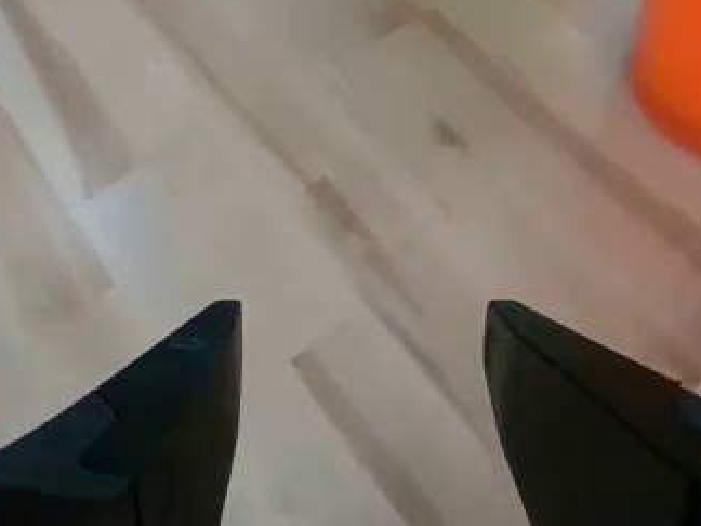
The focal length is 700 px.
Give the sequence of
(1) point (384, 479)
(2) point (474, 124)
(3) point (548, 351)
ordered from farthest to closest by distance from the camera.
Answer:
(2) point (474, 124), (1) point (384, 479), (3) point (548, 351)

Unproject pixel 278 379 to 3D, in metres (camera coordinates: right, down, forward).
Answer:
(-0.032, 0.050, 0.306)

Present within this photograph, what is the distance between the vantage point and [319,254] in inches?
12.90

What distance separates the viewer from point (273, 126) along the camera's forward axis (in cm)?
35.7

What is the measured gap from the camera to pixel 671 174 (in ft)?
1.088

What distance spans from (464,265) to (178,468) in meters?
0.262

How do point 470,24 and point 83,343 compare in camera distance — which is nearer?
point 83,343

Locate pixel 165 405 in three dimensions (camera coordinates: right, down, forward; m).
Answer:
(-0.019, 0.014, 0.070)

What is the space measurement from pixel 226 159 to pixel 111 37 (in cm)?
11.1

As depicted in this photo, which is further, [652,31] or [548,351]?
[652,31]

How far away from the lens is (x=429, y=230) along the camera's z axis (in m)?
0.329

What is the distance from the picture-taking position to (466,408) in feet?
0.975

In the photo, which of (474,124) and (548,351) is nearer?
(548,351)

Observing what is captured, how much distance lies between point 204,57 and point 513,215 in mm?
186

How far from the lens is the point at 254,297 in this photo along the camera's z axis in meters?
0.321

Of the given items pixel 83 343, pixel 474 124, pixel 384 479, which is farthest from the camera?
pixel 474 124

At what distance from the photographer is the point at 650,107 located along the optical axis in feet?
1.100

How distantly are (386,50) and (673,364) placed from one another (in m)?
0.205

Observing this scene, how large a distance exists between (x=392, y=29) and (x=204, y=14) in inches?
4.25

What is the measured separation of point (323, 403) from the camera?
301 mm

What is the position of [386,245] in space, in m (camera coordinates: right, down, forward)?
(0.016, -0.008, 0.327)

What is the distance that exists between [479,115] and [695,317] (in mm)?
134

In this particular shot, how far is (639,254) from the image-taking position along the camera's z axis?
31.8 centimetres
